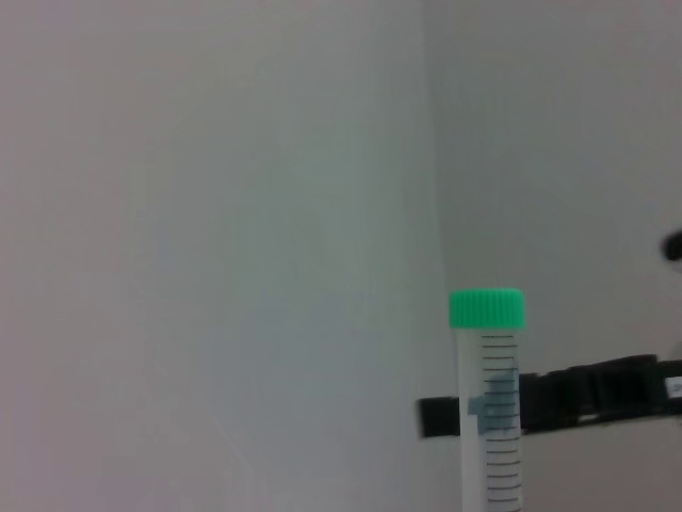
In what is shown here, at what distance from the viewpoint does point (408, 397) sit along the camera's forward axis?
695 millimetres

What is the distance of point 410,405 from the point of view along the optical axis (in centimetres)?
69.6

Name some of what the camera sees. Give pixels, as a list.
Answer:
- tube (489, 428)
- black bar (575, 389)
